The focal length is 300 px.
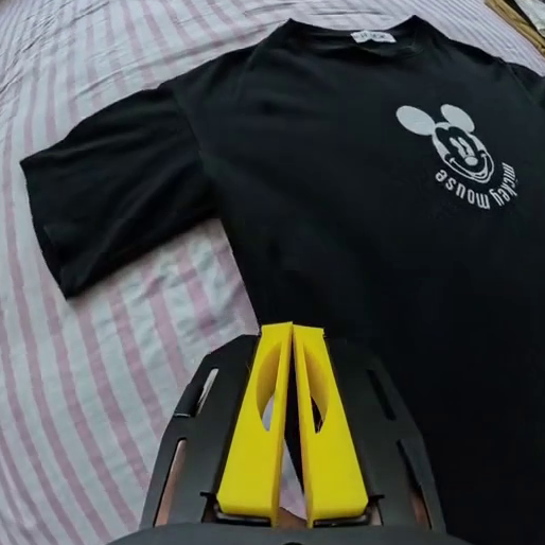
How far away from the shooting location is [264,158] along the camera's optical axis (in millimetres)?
350

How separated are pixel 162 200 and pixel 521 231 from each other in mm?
461

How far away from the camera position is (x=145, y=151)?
0.354m

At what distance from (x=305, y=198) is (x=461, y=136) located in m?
0.274

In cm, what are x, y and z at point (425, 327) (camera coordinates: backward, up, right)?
(-28.8, -5.3, 16.2)

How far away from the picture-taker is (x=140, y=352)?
280mm

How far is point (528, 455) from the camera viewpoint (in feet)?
0.787

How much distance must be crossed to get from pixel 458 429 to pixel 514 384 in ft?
0.324

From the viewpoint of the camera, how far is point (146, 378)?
0.271m

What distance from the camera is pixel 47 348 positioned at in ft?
0.902

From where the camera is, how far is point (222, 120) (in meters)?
0.371

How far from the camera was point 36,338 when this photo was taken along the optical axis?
0.278m

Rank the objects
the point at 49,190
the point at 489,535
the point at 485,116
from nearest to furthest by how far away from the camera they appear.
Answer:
the point at 489,535
the point at 49,190
the point at 485,116

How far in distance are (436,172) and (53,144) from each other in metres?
0.533

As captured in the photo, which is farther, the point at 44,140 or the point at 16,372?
the point at 44,140

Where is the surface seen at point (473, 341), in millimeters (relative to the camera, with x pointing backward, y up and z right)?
(-284, -69, 225)

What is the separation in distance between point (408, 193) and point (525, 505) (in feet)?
1.414

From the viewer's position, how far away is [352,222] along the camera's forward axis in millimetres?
323

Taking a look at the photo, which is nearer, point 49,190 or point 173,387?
point 173,387

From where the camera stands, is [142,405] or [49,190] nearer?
[142,405]

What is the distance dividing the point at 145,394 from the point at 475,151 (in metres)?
0.529

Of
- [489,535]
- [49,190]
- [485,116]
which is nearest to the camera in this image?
[489,535]

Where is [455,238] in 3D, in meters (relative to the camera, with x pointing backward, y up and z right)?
(-0.321, 0.049, 0.216)
